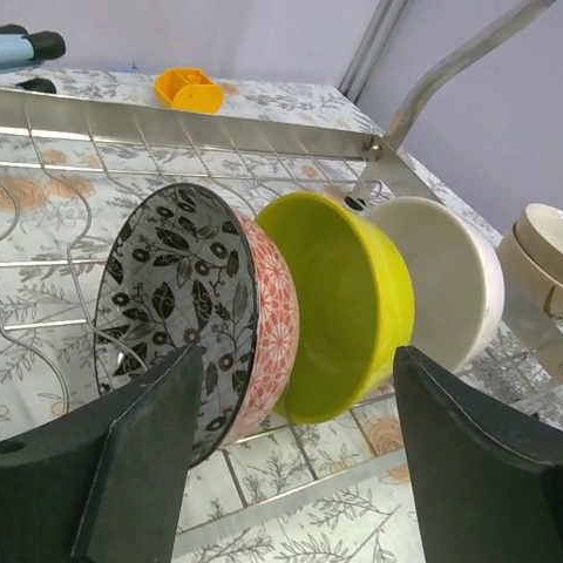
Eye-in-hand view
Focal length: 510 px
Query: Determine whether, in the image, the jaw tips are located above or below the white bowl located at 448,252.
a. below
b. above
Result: a
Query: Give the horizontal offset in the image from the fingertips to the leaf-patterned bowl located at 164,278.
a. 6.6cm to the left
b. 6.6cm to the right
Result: a
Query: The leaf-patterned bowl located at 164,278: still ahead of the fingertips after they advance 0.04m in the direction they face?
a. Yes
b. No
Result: a
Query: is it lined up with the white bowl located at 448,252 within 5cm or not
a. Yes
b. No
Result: b
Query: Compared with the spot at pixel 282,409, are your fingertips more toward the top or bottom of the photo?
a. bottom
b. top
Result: b
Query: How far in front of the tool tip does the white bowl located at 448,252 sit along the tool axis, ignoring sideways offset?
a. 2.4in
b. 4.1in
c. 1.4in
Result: b
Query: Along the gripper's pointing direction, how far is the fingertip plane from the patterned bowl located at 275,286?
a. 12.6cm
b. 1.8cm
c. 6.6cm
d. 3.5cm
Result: d
